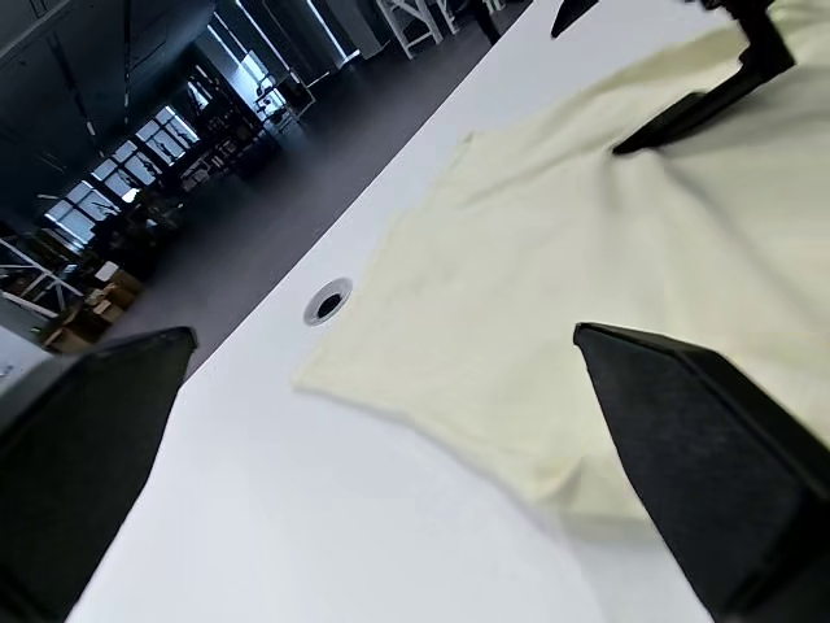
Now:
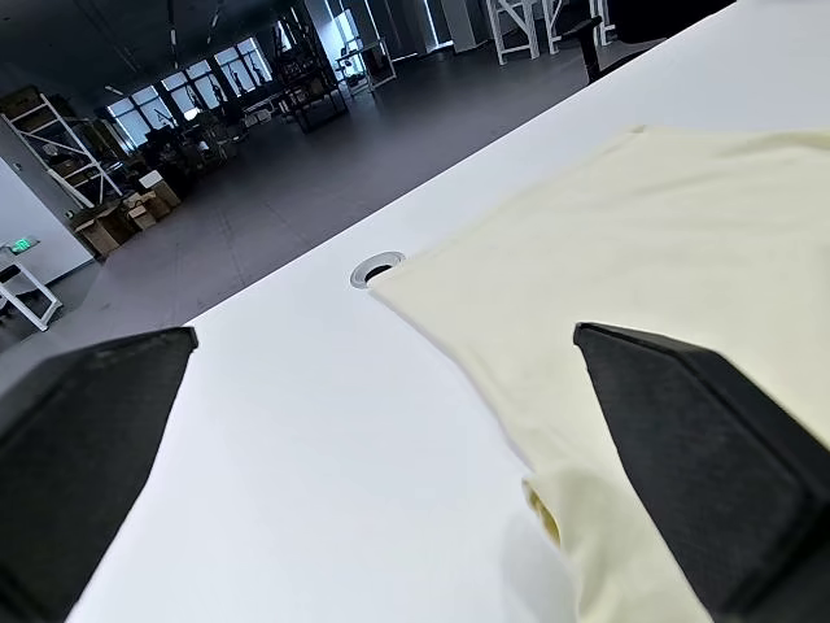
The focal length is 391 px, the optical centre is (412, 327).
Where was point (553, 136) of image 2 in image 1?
[462, 118]
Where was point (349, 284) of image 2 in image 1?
[304, 324]
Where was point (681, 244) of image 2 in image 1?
[600, 190]
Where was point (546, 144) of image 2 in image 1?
[458, 128]
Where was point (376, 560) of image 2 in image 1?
[384, 602]
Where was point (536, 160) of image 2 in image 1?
[452, 146]
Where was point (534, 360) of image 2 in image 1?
[491, 348]
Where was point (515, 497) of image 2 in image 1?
[501, 496]
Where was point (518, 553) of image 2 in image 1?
[515, 554]
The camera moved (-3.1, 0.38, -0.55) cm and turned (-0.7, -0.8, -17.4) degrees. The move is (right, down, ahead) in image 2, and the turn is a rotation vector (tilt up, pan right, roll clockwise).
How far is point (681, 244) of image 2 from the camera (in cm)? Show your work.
Same point in image 1: (600, 190)
Lens distortion: small
With the camera's turn undone = (600, 190) rotated by (0.7, 0.8, 17.4) degrees = (641, 248)
Disparity in x = 641 − 681 = -40 px
Pixels from centre = 641 − 412 = 229 px
Depth = (focal length × move right − pixels from centre × move ahead) / disparity = (391 × (-3.1) − 229 × (-0.55)) / (-40) = (-1212.1 − (-125.95)) / (-40) = -1086.15 / (-40) = 27.2 cm
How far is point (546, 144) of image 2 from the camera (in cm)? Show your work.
Same point in image 1: (458, 128)
Lens distortion: small
With the camera's turn undone = (458, 128) rotated by (0.7, 0.8, 17.4) degrees = (522, 145)
Disparity in x = 522 − 546 = -24 px
Pixels from centre = 522 − 412 = 110 px
Depth = (focal length × move right − pixels from centre × move ahead) / disparity = (391 × (-3.1) − 110 × (-0.55)) / (-24) = (-1212.1 − (-60.5)) / (-24) = -1151.6 / (-24) = 48.0 cm
